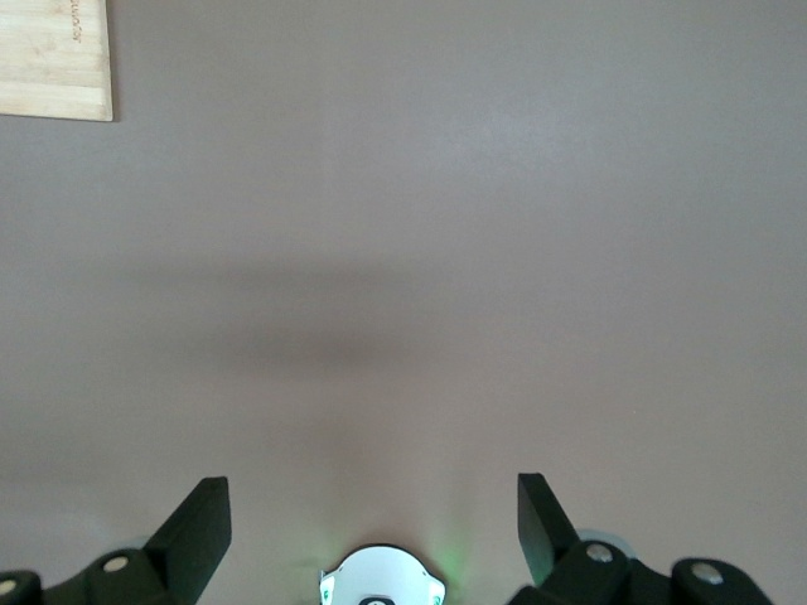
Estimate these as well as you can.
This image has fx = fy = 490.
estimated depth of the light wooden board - 57.3 centimeters
